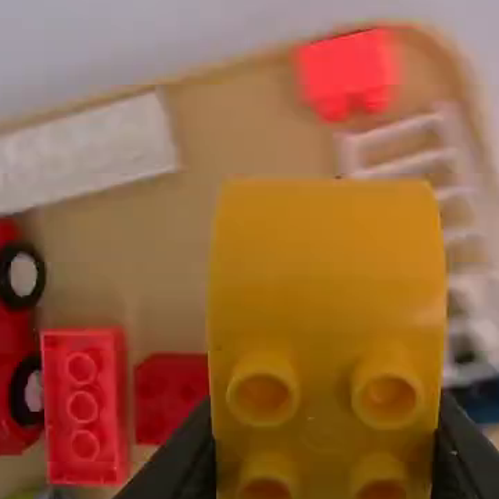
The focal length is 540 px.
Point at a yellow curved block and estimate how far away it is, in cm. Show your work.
Position in the image: (327, 318)
Endpoints: (209, 361), (441, 361)
Span in the image = 441 - 209 = 232 px
Actual span ≈ 3.3 cm
Distance from the camera = focal length · actual span / span in the image = 540 · 3.3 / 232 = 7.7 cm
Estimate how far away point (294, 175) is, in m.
0.219
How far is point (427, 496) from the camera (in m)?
0.082
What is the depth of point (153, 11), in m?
0.226
